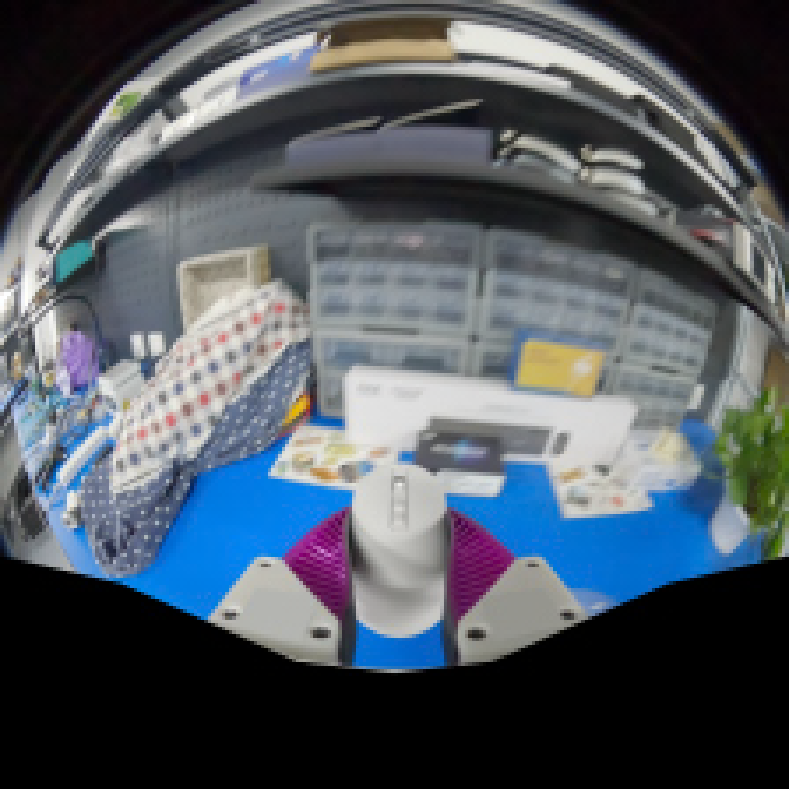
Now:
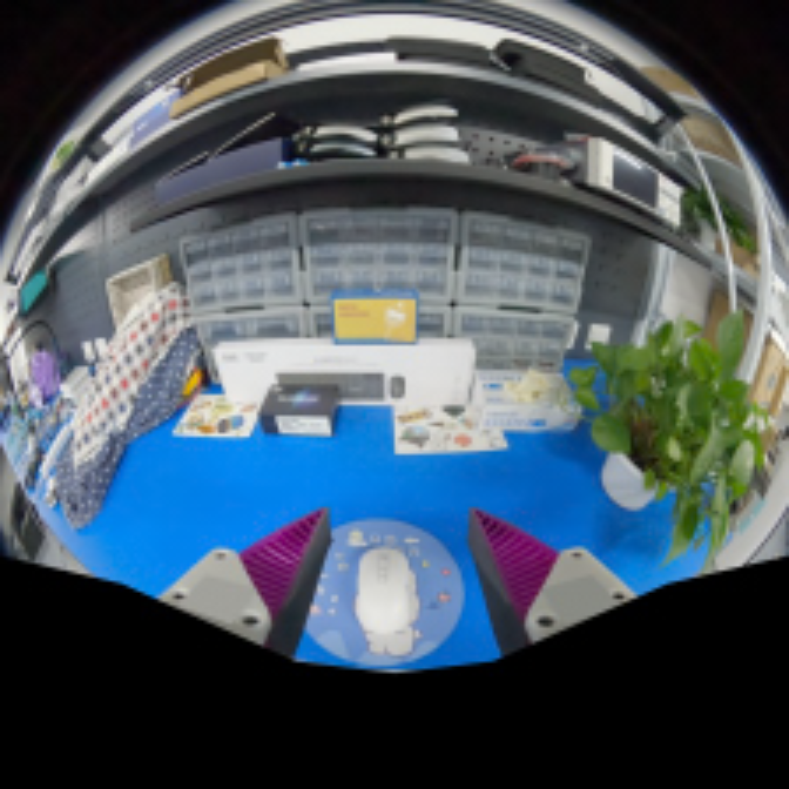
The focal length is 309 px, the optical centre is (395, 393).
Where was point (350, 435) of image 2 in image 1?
[514, 495]
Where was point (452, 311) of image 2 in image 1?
[616, 367]
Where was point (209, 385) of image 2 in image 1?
[316, 416]
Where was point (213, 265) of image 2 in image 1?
[355, 268]
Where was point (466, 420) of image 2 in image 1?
[617, 480]
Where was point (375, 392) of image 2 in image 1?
[535, 448]
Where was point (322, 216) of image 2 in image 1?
[514, 239]
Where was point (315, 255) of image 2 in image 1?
[499, 282]
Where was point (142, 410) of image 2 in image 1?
[226, 437]
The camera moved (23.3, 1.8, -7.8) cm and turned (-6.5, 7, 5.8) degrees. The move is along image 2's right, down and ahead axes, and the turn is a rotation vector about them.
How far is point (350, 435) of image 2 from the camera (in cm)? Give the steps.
Same point in image 1: (514, 495)
Lens distortion: too large to triangulate
Estimated depth ≈ 56.9 cm
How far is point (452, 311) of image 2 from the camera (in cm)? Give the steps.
Same point in image 1: (616, 367)
Lens distortion: too large to triangulate
Estimated depth ≈ 58.2 cm
